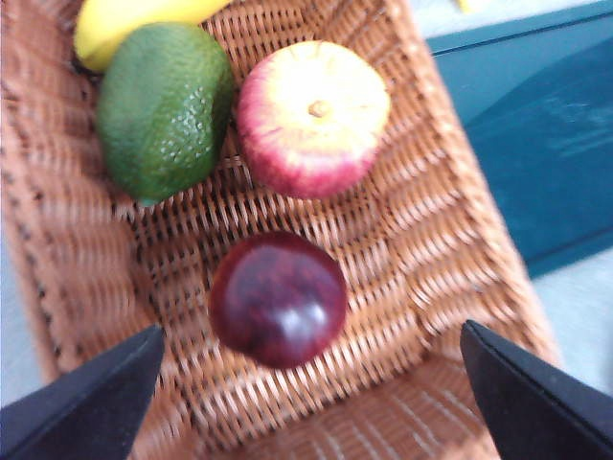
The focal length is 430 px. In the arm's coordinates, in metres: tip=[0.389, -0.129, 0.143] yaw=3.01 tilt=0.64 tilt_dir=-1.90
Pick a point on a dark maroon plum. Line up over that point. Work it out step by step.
Dark maroon plum: at (279, 298)
Where the gripper would land: (298, 339)
Offset right in the picture ≈ -0.008 m
Offset up in the picture ≈ 0.016 m
Picture right, in the arm's axes = (cos(yaw), sin(yaw)) = (cos(3.01), sin(3.01)) = (-0.991, 0.131)
Picture up, in the arm's axes = (-sin(yaw), cos(yaw)) = (-0.131, -0.991)
Move = offset right × picture right + offset up × picture up = -0.008 × (-0.991, 0.131) + 0.016 × (-0.131, -0.991) = (0.006, -0.017) m
Goal = tip + move = (0.389, -0.129) + (0.006, -0.017) = (0.395, -0.146) m
Distance to move = √(0.006² + (-0.017)²) = 0.018 m
Lined up before moving (within 0.02 m)? 0.018 < 0.02, so yes
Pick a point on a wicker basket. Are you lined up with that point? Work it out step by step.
Wicker basket: at (431, 241)
Where the gripper would land: (298, 339)
Offset right in the picture ≈ 0.072 m
Offset up in the picture ≈ 0.050 m
Picture right, in the arm's axes = (cos(yaw), sin(yaw)) = (cos(3.01), sin(3.01)) = (-0.991, 0.131)
Picture up, in the arm's axes = (-sin(yaw), cos(yaw)) = (-0.131, -0.991)
Move = offset right × picture right + offset up × picture up = 0.072 × (-0.991, 0.131) + 0.050 × (-0.131, -0.991) = (-0.078, -0.040) m
Goal = tip + move = (0.389, -0.129) + (-0.078, -0.040) = (0.311, -0.169) m
Distance to move = √((-0.078)² + (-0.040)²) = 0.088 m
Lined up (within 0.02 m)? 0.088 ≥ 0.02, so no
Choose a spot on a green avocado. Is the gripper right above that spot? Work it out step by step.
Green avocado: at (164, 107)
Where the gripper would land: (298, 339)
Offset right in the picture ≈ -0.058 m
Offset up in the picture ≈ 0.096 m
Picture right, in the arm's axes = (cos(yaw), sin(yaw)) = (cos(3.01), sin(3.01)) = (-0.991, 0.131)
Picture up, in the arm's axes = (-sin(yaw), cos(yaw)) = (-0.131, -0.991)
Move = offset right × picture right + offset up × picture up = -0.058 × (-0.991, 0.131) + 0.096 × (-0.131, -0.991) = (0.045, -0.103) m
Goal = tip + move = (0.389, -0.129) + (0.045, -0.103) = (0.434, -0.232) m
Distance to move = √(0.045² + (-0.103)²) = 0.112 m
Lined up (within 0.02 m)? 0.112 ≥ 0.02, so no
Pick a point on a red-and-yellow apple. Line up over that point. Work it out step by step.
Red-and-yellow apple: at (311, 115)
Where the gripper would land: (298, 339)
Offset right in the picture ≈ 0.004 m
Offset up in the picture ≈ 0.092 m
Picture right, in the arm's axes = (cos(yaw), sin(yaw)) = (cos(3.01), sin(3.01)) = (-0.991, 0.131)
Picture up, in the arm's axes = (-sin(yaw), cos(yaw)) = (-0.131, -0.991)
Move = offset right × picture right + offset up × picture up = 0.004 × (-0.991, 0.131) + 0.092 × (-0.131, -0.991) = (-0.016, -0.091) m
Goal = tip + move = (0.389, -0.129) + (-0.016, -0.091) = (0.373, -0.220) m
Distance to move = √((-0.016)² + (-0.091)²) = 0.092 m
Lined up before moving (within 0.02 m)? 0.092 ≥ 0.02, so no
